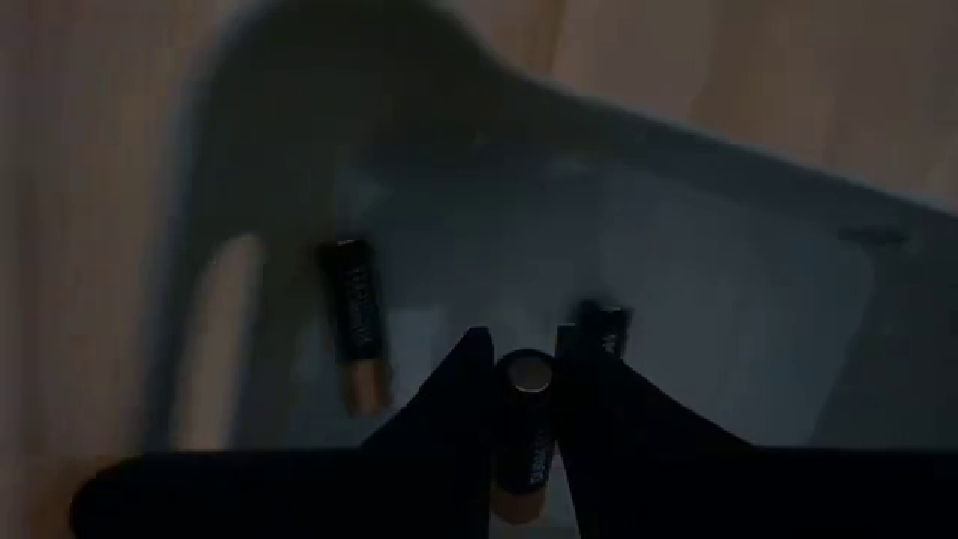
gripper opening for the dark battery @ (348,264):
1.4 centimeters.
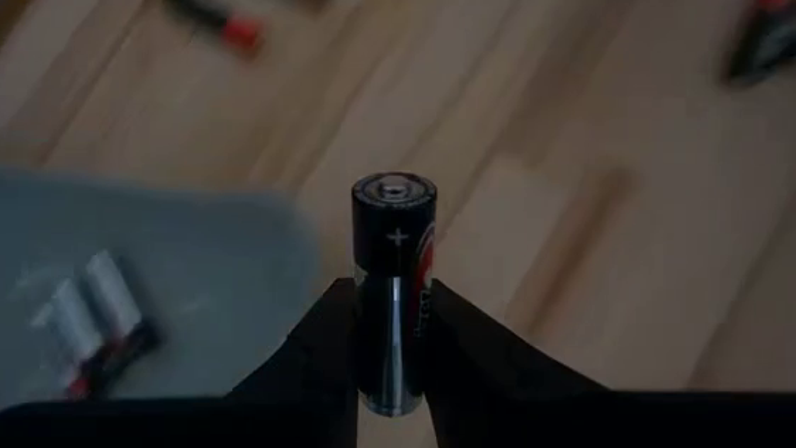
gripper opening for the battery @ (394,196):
1.3 centimeters.
